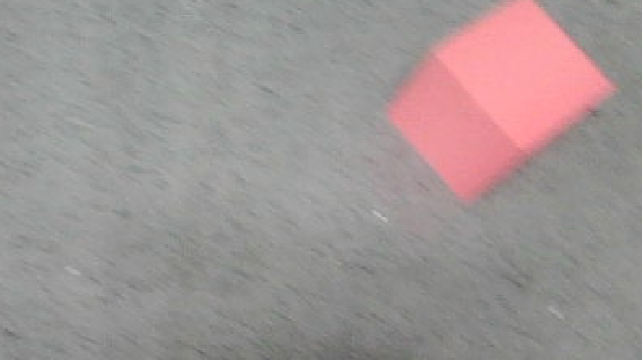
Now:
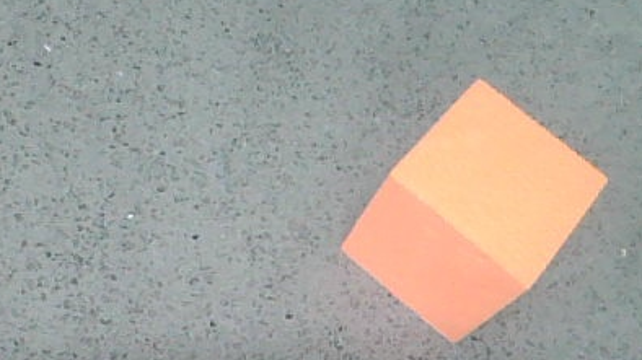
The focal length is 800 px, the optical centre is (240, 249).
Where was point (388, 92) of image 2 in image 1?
out of view
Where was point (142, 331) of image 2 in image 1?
out of view
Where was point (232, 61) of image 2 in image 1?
out of view
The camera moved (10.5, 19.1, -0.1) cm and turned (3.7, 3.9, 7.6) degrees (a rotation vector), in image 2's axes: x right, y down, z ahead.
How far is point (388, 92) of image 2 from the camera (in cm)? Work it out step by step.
Same point in image 1: out of view, so can't triangulate
Depth by eye ≈ 36.6 cm
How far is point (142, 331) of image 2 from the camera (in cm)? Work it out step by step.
Same point in image 1: out of view, so can't triangulate
Depth by eye ≈ 29.8 cm
